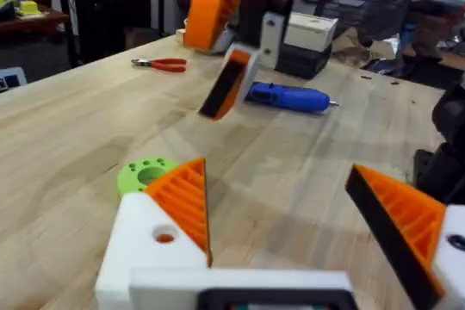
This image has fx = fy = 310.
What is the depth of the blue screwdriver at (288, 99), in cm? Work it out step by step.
Physical size ≈ 4.7 cm
Edges: (287, 110), (291, 86)
Size in pixels = sqrt((291 - 287)^2 + (110 - 86)^2) = 24 px
Distance from the camera = focal length * physical size / size in pixels = 310 * 4.7 / 24 = 60.7 cm
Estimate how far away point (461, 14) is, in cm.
147.4
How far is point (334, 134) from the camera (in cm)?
57.1
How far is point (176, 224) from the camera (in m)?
0.141
